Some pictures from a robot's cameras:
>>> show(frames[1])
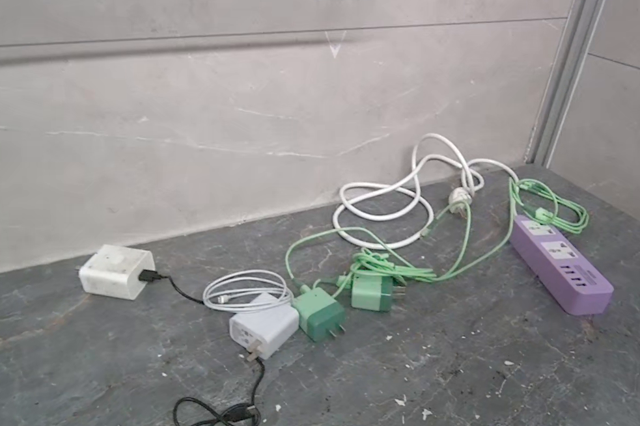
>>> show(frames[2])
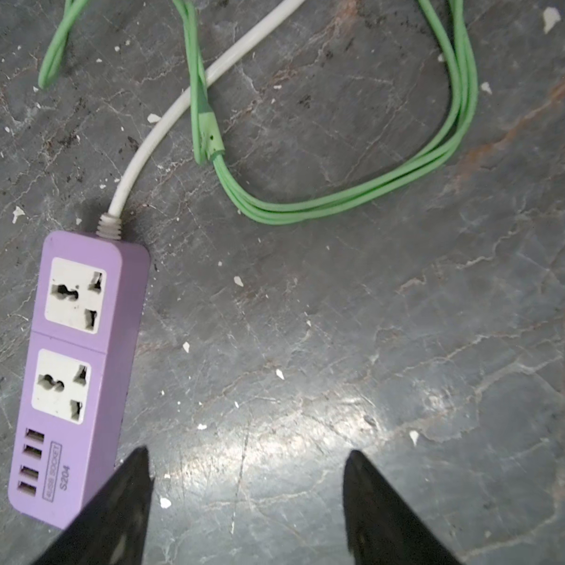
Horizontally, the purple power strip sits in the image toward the left.
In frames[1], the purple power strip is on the right.
